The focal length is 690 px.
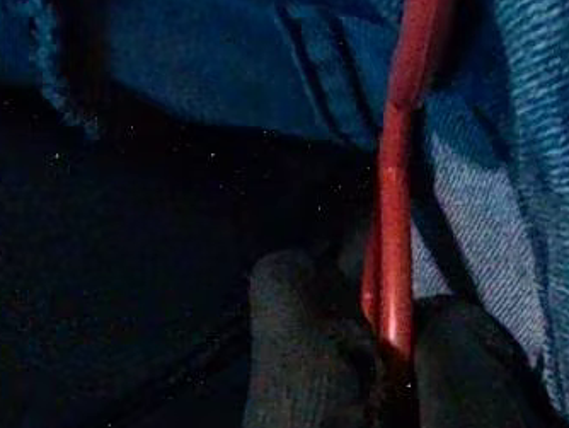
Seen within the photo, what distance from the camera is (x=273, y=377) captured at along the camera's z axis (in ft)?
0.224

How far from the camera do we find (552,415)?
0.218 feet

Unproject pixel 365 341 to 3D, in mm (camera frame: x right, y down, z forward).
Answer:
(9, 14, 72)

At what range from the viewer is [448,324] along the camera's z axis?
0.080 metres

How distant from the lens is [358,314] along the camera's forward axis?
0.079 m

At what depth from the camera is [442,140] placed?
10.7 cm

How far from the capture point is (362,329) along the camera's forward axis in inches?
2.94

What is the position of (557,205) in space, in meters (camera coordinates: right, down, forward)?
(0.030, -0.001, 0.073)

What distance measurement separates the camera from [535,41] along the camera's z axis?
0.224 ft

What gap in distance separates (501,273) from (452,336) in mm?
29

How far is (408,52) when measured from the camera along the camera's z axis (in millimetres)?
76

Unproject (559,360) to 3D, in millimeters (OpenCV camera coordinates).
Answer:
(32, 17, 76)

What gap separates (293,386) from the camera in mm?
66
